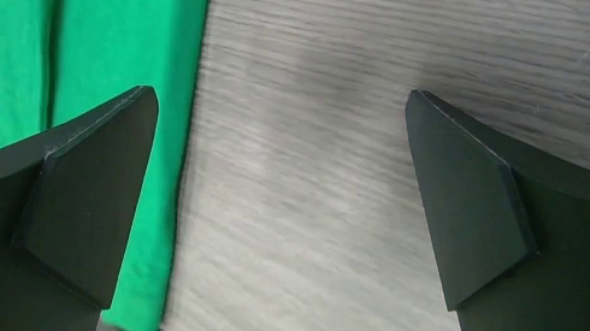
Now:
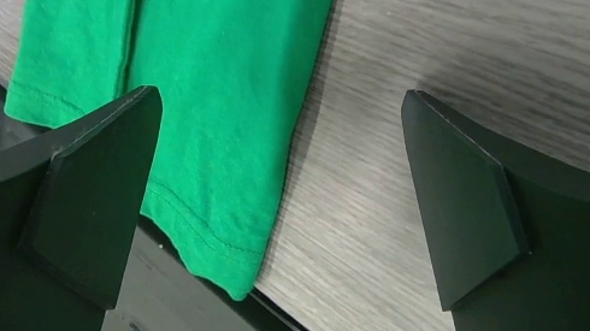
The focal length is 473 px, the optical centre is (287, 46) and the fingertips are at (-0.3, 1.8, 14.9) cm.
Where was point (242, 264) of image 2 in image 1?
[145, 308]
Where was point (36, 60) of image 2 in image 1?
out of view
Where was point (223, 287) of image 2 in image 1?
out of view
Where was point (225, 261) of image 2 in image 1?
[130, 307]
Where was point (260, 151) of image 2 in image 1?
[152, 206]
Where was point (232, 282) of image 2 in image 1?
[138, 326]
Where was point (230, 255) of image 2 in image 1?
[134, 301]
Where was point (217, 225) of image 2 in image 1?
[123, 276]
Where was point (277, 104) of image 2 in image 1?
[159, 166]
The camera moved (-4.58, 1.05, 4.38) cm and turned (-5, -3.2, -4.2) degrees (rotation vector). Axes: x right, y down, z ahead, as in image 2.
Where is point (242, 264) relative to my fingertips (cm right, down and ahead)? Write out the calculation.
Match in image 1: (145, 308)
Lens distortion: small
With the camera's turn undone = (145, 308) rotated by (5, 3.2, 4.2) degrees = (162, 244)
Disparity in x = 162 - 242 = -80 px
Pixels from centre = 162 - 287 = -125 px
Depth = (focal length * move right - pixels from centre * move ahead) / disparity = (473 * (-4.58) - (-125) * 4.38) / (-80) = (-2166.34 - (-547.5)) / (-80) = -1618.84 / (-80) = 20.2 cm
Right of the camera = (x - centre x) * depth / focal length = (242 - 287) * 20.2 / 473 = -1.9 cm
Down from the camera = (y - centre y) * depth / focal length = (264 - 46) * 20.2 / 473 = 9.3 cm
Offset = (right, down, depth) - fingertips = (-1.9, 9.3, 20.2) - (-0.3, 1.8, 14.9) = (-1.6, 7.5, 5.3) cm
Would closing now pinch that exact spot? no
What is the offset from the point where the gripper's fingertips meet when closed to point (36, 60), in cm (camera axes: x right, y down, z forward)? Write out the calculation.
Match in image 1: out of view, so can't triangulate
Estimated depth: about 28.1 cm
Right of the camera = (x - centre x) * depth / focal length = (36 - 287) * 28.1 / 473 = -14.9 cm
Down from the camera = (y - centre y) * depth / focal length = (60 - 46) * 28.1 / 473 = 0.8 cm
Offset = (right, down, depth) - fingertips = (-14.9, 0.8, 28.1) - (-0.3, 1.8, 14.9) = (-14.6, -1.0, 13.2) cm
Would closing now pinch that exact spot? no
